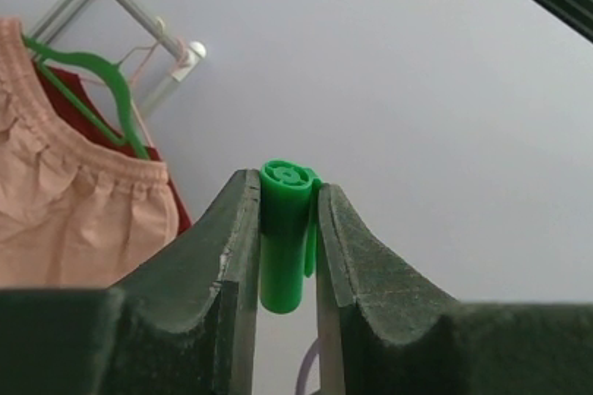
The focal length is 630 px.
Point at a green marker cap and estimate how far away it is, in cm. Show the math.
Position in the image: (287, 236)
Edge pixels: (290, 161), (290, 312)
Size in pixels = 312 - 161 = 151 px
Actual size ≈ 3.6 cm
Depth = focal length · actual size / size in pixels = 630 · 3.6 / 151 = 15.0 cm
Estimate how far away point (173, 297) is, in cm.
7.7
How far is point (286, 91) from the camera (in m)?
0.94
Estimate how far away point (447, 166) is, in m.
0.87
